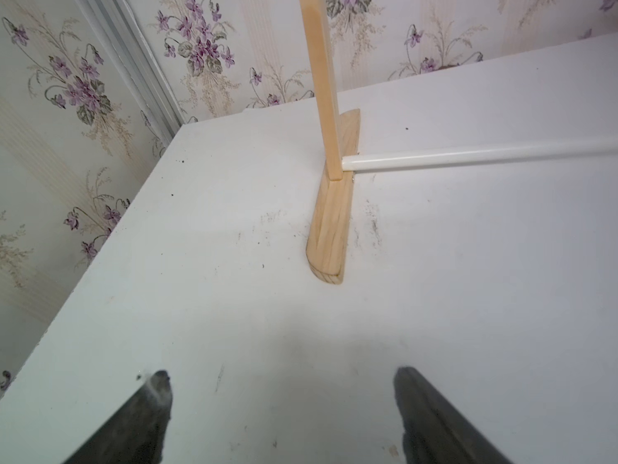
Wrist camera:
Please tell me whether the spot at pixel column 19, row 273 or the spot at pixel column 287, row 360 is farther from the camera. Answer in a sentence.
The spot at pixel column 19, row 273 is further away.
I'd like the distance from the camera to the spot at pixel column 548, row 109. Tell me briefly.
Close to 0.287 m.
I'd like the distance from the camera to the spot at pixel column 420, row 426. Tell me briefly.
Depth: 0.084 m.
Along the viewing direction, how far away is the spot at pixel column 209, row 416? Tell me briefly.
Roughly 0.172 m.
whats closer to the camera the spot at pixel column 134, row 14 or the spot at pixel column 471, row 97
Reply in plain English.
The spot at pixel column 471, row 97, by the look of it.
